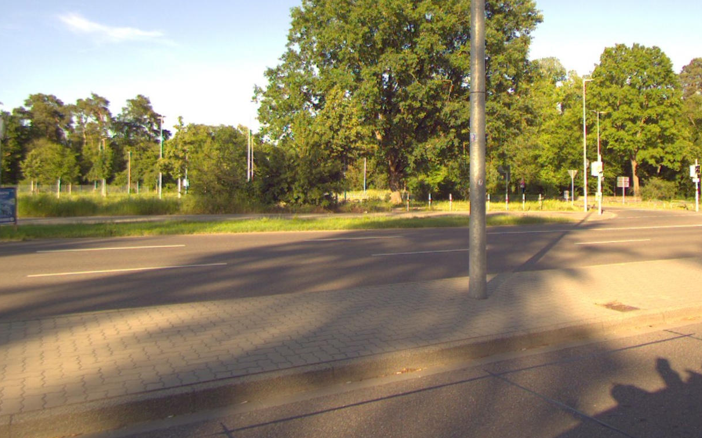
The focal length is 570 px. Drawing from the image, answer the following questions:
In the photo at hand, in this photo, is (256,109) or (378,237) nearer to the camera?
(378,237)

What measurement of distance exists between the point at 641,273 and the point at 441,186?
1834 inches

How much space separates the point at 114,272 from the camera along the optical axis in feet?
28.0

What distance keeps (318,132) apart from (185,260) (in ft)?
73.7

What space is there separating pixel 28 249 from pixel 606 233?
1401 centimetres

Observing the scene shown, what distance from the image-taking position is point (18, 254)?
34.7 feet

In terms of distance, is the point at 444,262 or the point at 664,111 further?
the point at 664,111

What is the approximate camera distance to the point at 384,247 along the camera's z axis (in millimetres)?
12013

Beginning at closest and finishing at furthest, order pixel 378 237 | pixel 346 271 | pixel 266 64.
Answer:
pixel 346 271
pixel 378 237
pixel 266 64

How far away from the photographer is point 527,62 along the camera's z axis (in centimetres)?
4175

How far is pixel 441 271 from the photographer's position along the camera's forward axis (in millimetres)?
8763

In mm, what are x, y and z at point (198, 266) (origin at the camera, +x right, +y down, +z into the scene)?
(-2373, 704, 9068)

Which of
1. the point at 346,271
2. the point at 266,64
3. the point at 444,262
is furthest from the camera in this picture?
the point at 266,64

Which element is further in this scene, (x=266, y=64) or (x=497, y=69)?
(x=266, y=64)

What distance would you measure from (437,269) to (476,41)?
3.65m

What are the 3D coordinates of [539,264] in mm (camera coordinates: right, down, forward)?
(3011, 696, 9099)

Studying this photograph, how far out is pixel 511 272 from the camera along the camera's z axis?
7861 mm

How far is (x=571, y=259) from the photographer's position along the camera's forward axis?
33.4 feet

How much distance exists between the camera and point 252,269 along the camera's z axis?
28.6 ft

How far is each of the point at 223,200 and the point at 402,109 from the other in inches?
768

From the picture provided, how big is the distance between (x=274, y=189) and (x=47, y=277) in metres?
19.8

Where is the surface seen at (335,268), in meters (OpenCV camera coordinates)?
(-0.25, 0.74, 9.09)

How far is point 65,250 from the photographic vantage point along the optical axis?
11016mm
